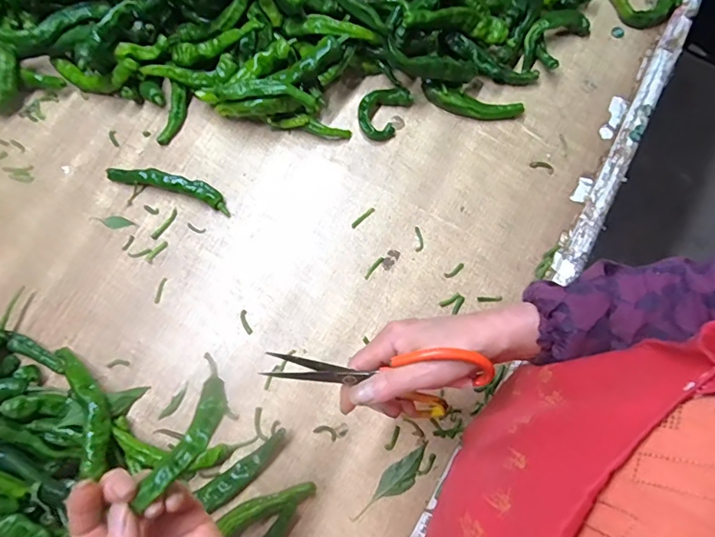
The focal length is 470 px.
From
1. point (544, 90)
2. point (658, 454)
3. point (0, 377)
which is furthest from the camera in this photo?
point (544, 90)

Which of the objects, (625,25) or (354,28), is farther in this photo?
(625,25)

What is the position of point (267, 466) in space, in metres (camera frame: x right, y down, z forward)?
(-0.094, 0.208, 0.491)

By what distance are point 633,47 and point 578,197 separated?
0.232 metres

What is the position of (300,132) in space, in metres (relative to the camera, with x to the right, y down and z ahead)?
(-0.071, -0.169, 0.582)

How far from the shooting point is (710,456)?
0.198 m

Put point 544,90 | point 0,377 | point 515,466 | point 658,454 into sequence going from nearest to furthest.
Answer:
point 658,454
point 515,466
point 0,377
point 544,90

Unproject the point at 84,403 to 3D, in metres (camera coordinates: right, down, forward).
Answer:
(-0.282, 0.139, 0.483)

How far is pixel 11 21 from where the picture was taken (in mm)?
591

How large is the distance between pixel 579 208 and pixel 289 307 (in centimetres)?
36.6

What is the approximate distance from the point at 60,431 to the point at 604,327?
20.41 inches

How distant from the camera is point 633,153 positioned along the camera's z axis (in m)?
0.555

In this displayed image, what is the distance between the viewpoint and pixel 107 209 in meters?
0.563

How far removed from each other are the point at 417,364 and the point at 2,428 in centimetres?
40.8

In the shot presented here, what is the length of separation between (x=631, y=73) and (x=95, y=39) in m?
0.654

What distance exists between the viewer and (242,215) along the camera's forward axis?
0.561 m

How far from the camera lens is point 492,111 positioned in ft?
1.906

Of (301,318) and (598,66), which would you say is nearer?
(301,318)

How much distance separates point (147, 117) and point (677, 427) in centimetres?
61.3

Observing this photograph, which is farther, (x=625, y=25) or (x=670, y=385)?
(x=625, y=25)

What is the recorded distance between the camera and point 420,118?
0.592 m

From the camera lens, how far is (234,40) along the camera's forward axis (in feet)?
1.765

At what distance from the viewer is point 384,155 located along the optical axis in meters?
0.578
